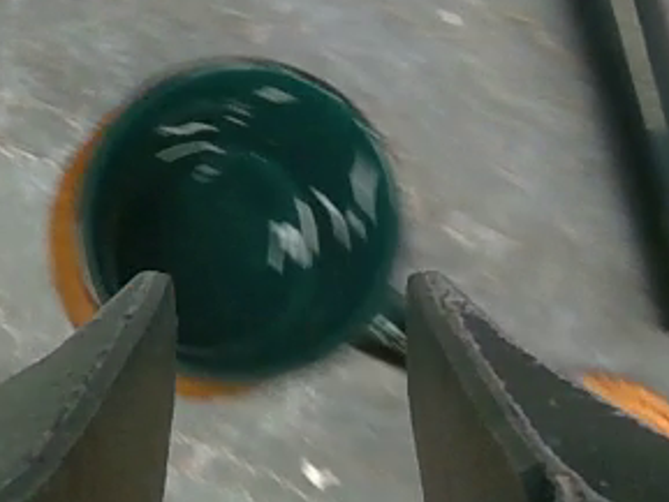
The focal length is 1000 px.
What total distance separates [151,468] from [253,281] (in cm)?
22.6

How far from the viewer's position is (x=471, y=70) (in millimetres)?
385

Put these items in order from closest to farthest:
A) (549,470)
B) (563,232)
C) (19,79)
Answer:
(549,470) < (19,79) < (563,232)

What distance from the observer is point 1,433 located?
0.283 ft

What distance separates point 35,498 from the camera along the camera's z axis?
0.07 metres

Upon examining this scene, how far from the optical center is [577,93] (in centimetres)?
39.5

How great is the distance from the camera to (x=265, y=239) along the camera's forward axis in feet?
1.14

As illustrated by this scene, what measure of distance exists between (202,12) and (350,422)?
0.16 metres

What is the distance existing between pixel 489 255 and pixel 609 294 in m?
0.05

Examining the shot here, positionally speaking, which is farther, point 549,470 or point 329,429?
point 329,429

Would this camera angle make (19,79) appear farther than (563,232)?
No

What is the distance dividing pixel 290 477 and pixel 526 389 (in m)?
0.27

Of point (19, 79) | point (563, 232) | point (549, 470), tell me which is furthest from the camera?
point (563, 232)

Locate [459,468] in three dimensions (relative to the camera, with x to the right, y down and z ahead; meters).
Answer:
(0.012, 0.021, 0.101)

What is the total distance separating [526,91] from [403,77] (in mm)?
50

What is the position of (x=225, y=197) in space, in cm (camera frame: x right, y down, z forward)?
(-3.8, -1.9, 34.3)

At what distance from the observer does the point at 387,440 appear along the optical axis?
1.190 feet

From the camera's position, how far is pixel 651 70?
36.5 centimetres

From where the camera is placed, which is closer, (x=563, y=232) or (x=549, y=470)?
(x=549, y=470)

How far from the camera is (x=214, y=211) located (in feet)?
1.12

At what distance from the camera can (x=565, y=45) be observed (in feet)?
1.30

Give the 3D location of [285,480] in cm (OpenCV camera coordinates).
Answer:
(-1.7, 7.9, 35.3)

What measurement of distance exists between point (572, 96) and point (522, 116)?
2.4cm
